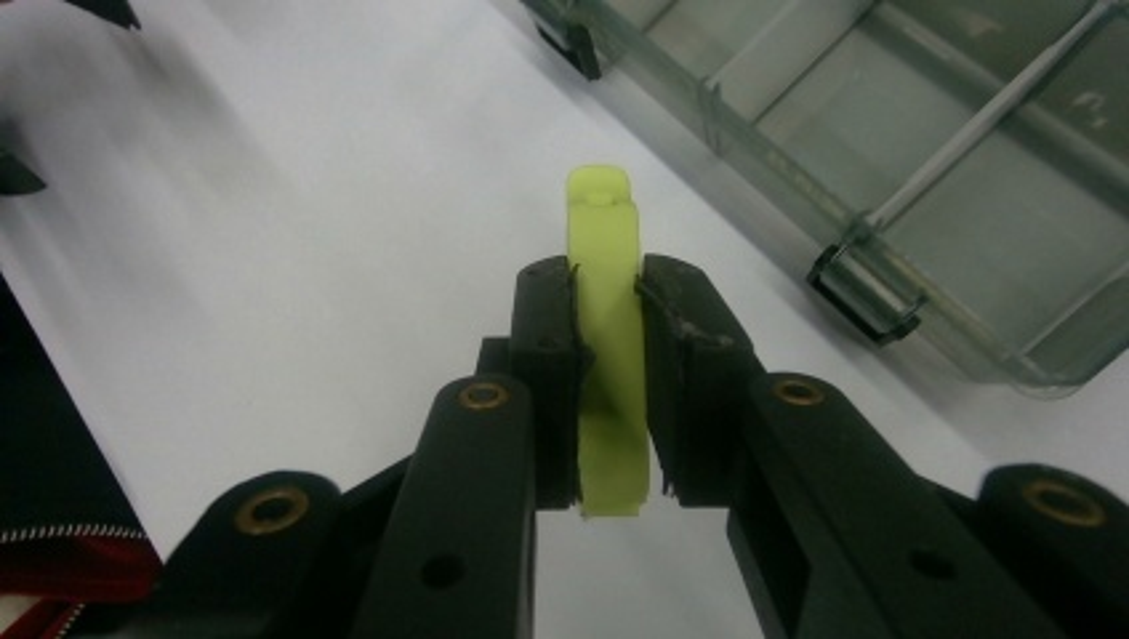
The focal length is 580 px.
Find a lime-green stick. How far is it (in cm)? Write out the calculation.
Position in the image: (600, 206)
Endpoints: (600, 165), (615, 514)
Apparent size = √((615 - 600)² + (514 - 165)²) = 349 px
Physical size ≈ 5.9 cm
Distance = focal length · physical size / apparent size = 580 · 5.9 / 349 = 9.8 cm
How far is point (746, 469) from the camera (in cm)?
7.5
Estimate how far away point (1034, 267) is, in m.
0.147
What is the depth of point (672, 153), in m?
0.180
